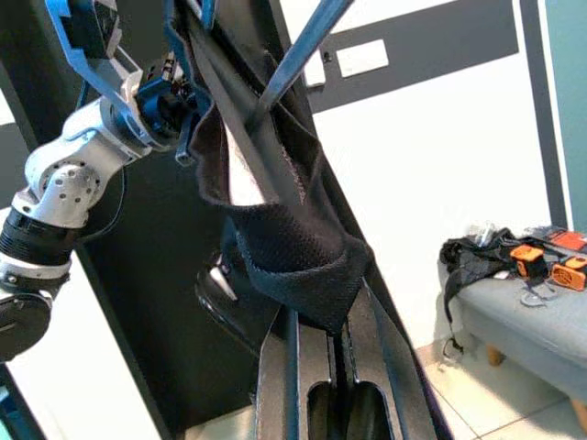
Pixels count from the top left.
Give the pixel coordinates of a grey sofa. If it isn't there, say 'absent'.
(522, 312)
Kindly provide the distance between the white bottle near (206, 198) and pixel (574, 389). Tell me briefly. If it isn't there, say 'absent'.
absent
